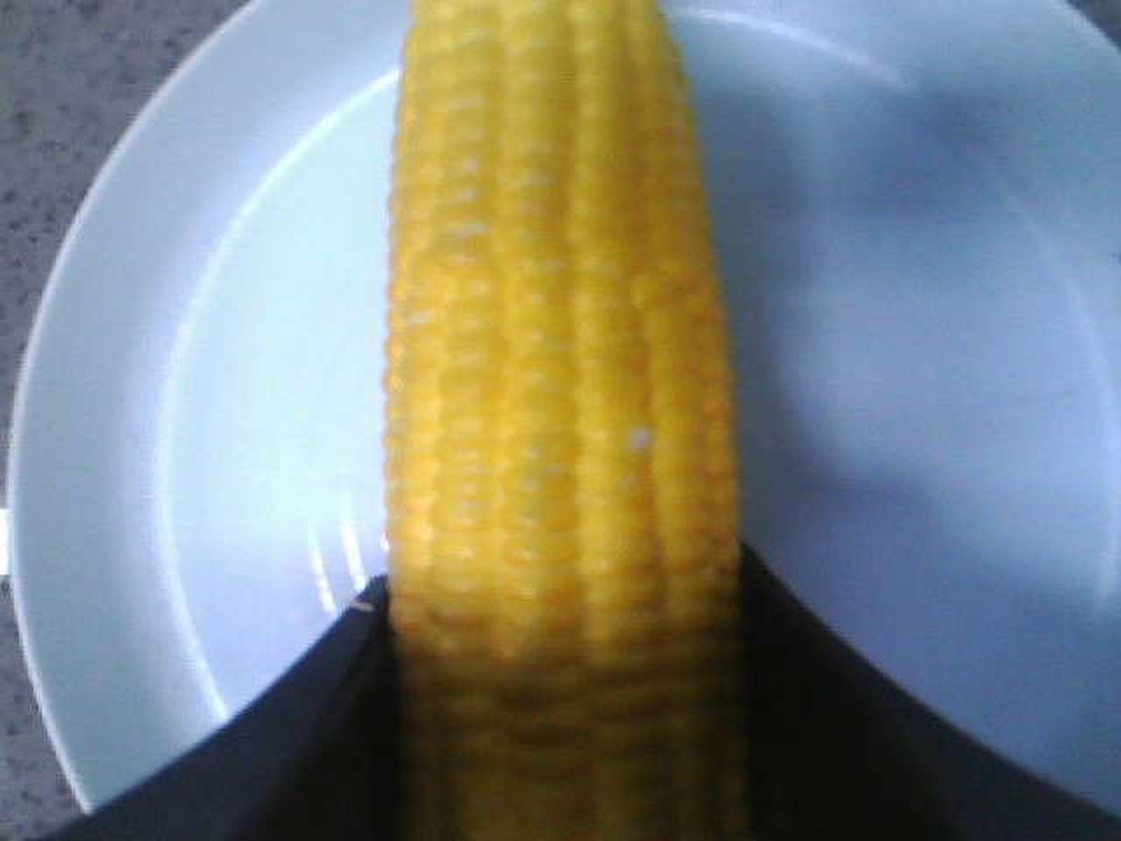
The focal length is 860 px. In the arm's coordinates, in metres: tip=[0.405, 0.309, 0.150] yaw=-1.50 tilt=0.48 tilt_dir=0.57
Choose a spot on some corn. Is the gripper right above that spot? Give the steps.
Corn: pixel (563, 459)
Spot straight below the gripper: (577, 637)
Gap right in the picture: about 0.006 m
Gap up in the picture: about 0.024 m
Picture right, in the arm's axes = (cos(yaw), sin(yaw)) = (cos(-1.50), sin(-1.50)) = (0.071, -0.997)
Picture up, in the arm's axes = (-sin(yaw), cos(yaw)) = (0.997, 0.071)
Move = gap right * picture right + gap up * picture up = 0.006 * (0.071, -0.997) + 0.024 * (0.997, 0.071) = (0.024, -0.004) m
New position = tip + move = (0.405, 0.309) + (0.024, -0.004) = (0.429, 0.305) m
Length of the move = sqrt(0.024^2 + (-0.004)^2) = 0.024 m
Lined up (within 0.02 m)? 0.024 >= 0.02, so no
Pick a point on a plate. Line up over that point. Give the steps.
Plate: pixel (913, 162)
Spot straight below the gripper: (577, 637)
Gap right in the picture: about 0.049 m
Gap up in the picture: about 0.068 m
Picture right, in the arm's axes = (cos(yaw), sin(yaw)) = (cos(-1.50), sin(-1.50)) = (0.071, -0.997)
Picture up, in the arm's axes = (-sin(yaw), cos(yaw)) = (0.997, 0.071)
Move = gap right * picture right + gap up * picture up = 0.049 * (0.071, -0.997) + 0.068 * (0.997, 0.071) = (0.071, -0.044) m
New position = tip + move = (0.405, 0.309) + (0.071, -0.044) = (0.476, 0.265) m
Length of the move = sqrt(0.071^2 + (-0.044)^2) = 0.084 m
Lined up before moving (within 0.02 m)? 0.084 >= 0.02, so no
